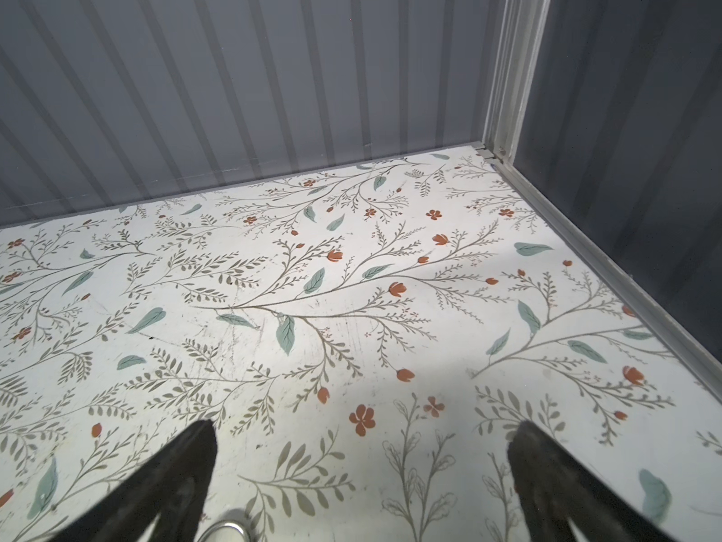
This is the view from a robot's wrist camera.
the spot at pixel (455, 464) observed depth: 17cm
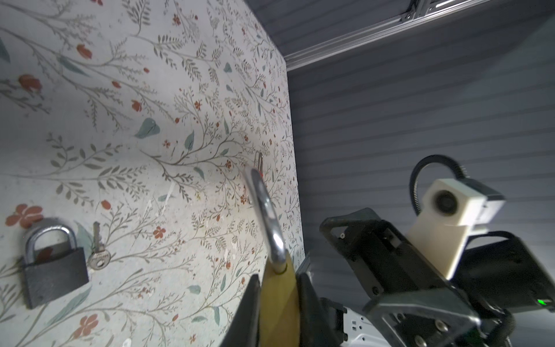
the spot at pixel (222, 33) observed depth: 39cm
